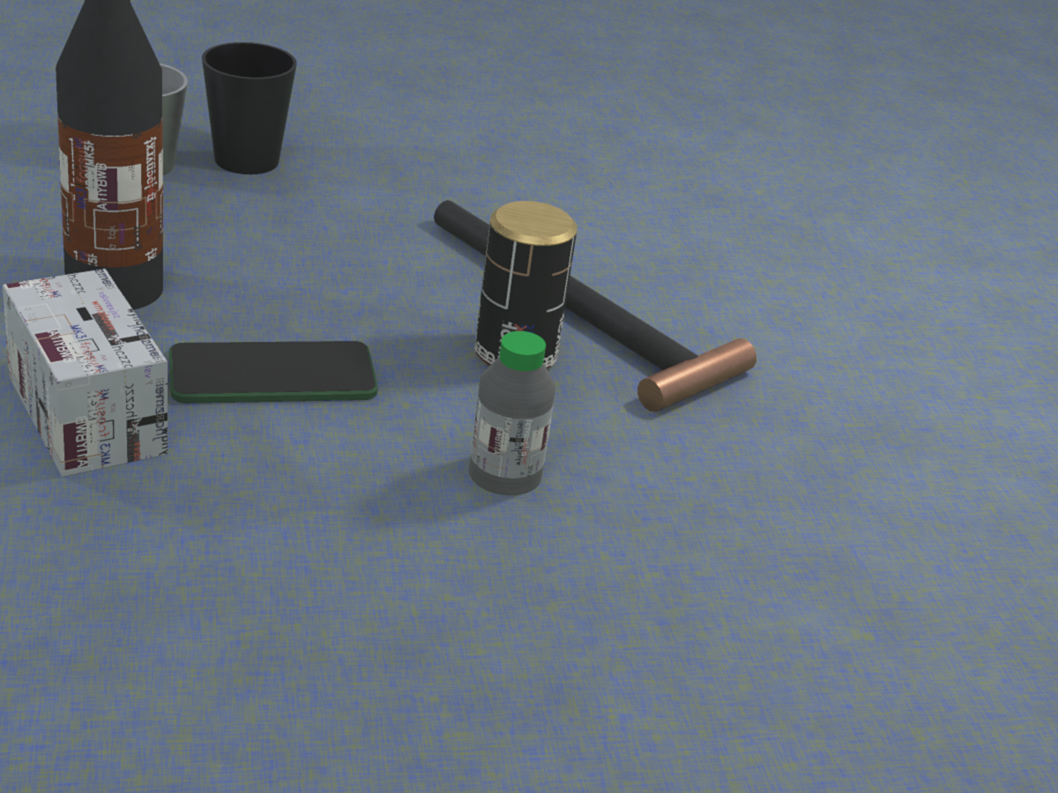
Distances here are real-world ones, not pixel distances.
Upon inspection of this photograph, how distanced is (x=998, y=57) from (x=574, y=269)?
0.858m

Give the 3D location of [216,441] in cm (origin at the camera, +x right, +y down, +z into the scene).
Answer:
(-22.0, 3.2, 112.4)

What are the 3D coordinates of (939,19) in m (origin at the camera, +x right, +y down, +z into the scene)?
(0.534, -0.490, 2.079)

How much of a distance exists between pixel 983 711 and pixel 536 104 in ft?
2.970

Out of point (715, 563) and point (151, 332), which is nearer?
point (715, 563)

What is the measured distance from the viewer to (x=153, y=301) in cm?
126.8

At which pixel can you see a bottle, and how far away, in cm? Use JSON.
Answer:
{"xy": [512, 418], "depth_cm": 107.7}

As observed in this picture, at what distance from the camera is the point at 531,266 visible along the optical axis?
118.5 cm

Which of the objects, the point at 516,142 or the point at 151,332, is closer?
the point at 151,332

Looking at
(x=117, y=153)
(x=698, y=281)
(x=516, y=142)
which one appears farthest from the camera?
(x=516, y=142)

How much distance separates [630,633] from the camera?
1.008 meters

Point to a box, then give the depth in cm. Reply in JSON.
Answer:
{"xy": [85, 371], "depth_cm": 104.0}

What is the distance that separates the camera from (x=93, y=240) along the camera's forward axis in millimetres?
1214

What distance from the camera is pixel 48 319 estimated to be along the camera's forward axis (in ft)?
3.562

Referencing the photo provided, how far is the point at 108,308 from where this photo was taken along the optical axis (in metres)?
1.106

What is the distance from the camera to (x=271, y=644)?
961mm

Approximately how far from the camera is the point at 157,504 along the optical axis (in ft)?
3.472

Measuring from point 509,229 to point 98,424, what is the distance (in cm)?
32.9

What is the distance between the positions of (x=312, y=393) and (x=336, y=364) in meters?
0.043
